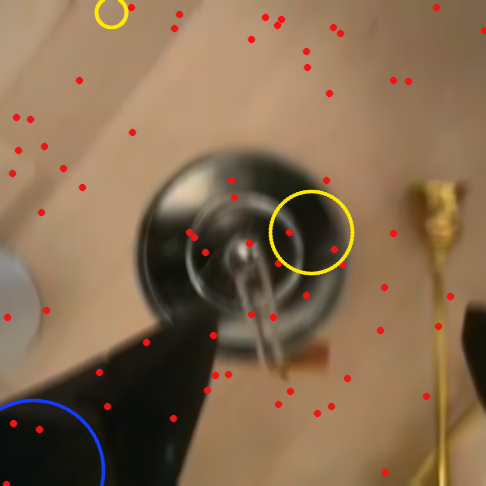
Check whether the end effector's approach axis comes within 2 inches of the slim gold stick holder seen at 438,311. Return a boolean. False
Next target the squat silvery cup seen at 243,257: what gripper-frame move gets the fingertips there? Left by 1.2 inches, up by 0.0 inches, forward by 1.8 inches.
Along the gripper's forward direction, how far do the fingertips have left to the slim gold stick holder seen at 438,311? 4.9 inches.
